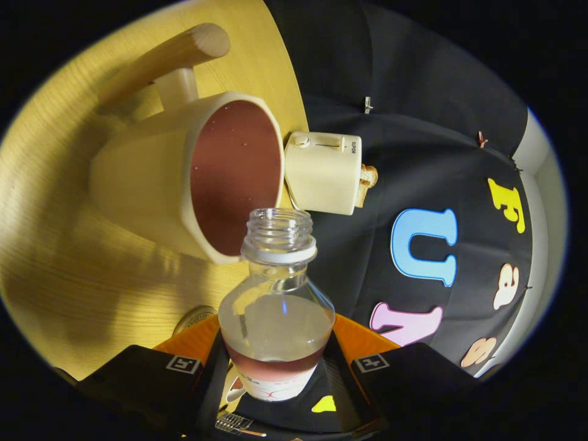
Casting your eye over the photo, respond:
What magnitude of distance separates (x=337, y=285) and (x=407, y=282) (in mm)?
251

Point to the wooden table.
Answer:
[59, 263]

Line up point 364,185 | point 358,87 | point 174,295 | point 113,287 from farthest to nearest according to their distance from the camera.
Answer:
point 358,87, point 364,185, point 174,295, point 113,287

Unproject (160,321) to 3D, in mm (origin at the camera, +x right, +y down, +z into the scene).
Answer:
(-125, 110, 134)

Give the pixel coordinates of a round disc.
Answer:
[194,318]

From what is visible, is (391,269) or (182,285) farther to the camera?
(391,269)

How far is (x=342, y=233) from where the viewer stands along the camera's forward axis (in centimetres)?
69.3

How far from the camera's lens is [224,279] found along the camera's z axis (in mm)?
248

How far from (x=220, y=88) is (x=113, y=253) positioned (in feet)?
0.747

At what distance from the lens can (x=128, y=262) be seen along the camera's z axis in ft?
0.361

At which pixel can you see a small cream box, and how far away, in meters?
[323,171], 0.370 meters

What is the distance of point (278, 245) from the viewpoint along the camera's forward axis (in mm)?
82

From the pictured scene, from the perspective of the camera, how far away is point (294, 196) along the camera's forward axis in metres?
0.474

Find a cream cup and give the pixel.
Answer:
[188,177]

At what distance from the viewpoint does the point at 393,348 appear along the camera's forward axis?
0.242 ft

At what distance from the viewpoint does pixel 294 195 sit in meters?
0.471

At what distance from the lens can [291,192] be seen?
0.459m

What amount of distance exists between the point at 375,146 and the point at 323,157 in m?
0.614

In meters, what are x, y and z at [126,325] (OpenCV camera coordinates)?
(-0.134, 0.097, 0.096)

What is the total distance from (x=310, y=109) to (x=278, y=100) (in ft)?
2.385

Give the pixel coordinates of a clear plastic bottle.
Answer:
(277, 306)

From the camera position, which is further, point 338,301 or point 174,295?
point 338,301

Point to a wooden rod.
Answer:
(163, 58)
